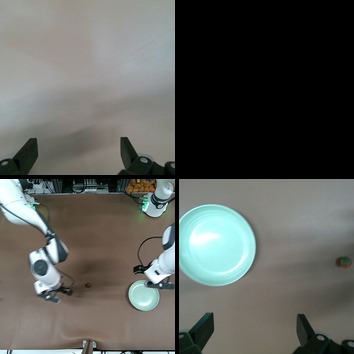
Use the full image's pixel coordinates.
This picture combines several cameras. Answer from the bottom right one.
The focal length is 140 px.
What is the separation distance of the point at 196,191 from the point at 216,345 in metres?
0.437

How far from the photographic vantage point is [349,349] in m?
0.092

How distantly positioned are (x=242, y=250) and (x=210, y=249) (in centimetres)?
8.2

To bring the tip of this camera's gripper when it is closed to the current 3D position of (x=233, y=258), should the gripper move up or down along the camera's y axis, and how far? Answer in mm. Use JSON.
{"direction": "up", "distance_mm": 85}

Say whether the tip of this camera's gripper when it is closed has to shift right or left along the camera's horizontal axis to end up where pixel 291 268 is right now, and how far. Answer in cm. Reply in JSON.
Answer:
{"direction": "right", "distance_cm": 8.6}

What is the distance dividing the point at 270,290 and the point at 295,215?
0.222 meters

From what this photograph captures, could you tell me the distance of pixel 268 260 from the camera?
0.396 meters

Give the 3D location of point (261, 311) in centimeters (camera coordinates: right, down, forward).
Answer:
(-1.5, 13.6, 42.5)

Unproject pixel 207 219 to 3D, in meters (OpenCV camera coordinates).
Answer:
(-0.146, -0.116, 0.347)

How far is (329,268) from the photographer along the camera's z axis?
42.7cm

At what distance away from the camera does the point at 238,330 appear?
428 millimetres

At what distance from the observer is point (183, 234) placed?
34.1 centimetres

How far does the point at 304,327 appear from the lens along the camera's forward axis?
0.122 metres

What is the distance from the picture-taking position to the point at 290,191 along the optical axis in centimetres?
36.6

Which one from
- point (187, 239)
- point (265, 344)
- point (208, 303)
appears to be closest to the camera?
point (187, 239)

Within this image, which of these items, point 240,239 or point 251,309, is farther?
point 251,309

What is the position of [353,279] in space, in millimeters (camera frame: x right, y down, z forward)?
(274, 41, 446)

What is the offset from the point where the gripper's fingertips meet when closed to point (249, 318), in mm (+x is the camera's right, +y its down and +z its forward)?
(-40, 95, 261)

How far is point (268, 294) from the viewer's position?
1.368 feet

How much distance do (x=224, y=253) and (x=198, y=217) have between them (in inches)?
4.10

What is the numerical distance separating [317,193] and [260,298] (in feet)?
1.075

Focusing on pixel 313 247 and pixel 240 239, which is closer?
pixel 240 239

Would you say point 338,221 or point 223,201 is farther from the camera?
point 338,221

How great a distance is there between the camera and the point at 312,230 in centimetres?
39.5

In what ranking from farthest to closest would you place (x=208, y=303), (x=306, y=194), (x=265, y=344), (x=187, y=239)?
1. (x=265, y=344)
2. (x=208, y=303)
3. (x=306, y=194)
4. (x=187, y=239)

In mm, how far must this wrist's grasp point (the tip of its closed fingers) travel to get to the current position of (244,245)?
242
